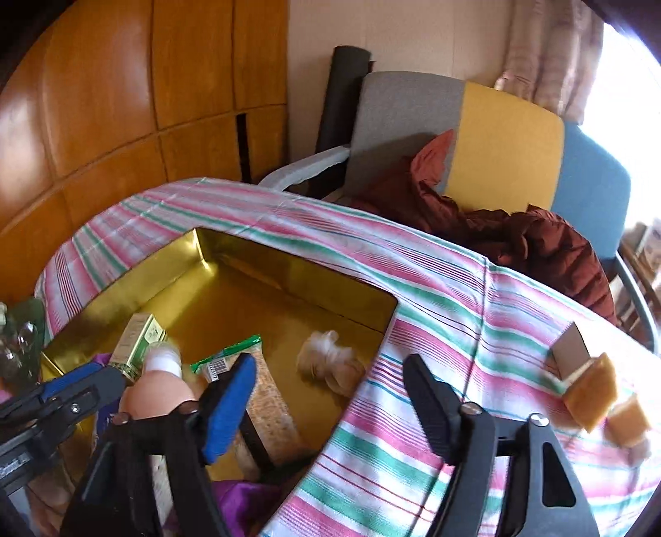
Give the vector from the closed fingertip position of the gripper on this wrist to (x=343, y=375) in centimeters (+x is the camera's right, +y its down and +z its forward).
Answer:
(1.0, 2.7, 4.7)

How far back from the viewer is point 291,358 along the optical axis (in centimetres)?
21.2

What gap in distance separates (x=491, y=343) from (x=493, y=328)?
2.5 cm

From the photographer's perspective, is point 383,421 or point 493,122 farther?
point 493,122

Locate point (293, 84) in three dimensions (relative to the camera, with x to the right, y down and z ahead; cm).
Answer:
(-18.3, -105.8, 99.5)

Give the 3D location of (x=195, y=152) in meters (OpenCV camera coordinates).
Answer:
(-0.512, -0.522, 0.772)

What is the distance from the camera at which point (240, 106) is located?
0.839 meters

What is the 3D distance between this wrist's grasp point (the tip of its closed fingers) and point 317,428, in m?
0.077

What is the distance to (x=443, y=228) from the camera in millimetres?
534

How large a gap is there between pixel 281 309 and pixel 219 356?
9.3 cm

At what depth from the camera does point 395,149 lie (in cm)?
76.4

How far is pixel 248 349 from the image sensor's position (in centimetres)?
18.3

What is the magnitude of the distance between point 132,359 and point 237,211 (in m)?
0.322

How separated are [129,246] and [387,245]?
1.452ft

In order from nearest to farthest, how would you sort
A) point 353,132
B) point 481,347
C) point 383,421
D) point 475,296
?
point 383,421 → point 481,347 → point 475,296 → point 353,132

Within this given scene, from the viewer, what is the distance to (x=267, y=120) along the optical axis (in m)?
1.007

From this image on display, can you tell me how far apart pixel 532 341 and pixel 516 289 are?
0.091m

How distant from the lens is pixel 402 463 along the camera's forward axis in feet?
0.469

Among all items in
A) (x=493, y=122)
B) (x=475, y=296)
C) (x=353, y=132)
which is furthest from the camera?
(x=353, y=132)

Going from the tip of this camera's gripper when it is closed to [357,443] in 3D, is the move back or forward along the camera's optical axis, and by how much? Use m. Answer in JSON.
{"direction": "forward", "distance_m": 0.027}

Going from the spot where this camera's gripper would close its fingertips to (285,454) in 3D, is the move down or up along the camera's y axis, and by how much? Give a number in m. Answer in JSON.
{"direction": "down", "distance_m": 0.066}

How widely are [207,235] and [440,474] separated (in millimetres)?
350

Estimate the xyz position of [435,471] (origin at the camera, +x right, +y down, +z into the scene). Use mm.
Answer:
(77, 132, 136)

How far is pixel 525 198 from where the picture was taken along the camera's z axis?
0.604 m

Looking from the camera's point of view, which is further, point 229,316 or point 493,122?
point 493,122

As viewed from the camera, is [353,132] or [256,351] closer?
[256,351]

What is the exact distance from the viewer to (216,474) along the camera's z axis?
132mm
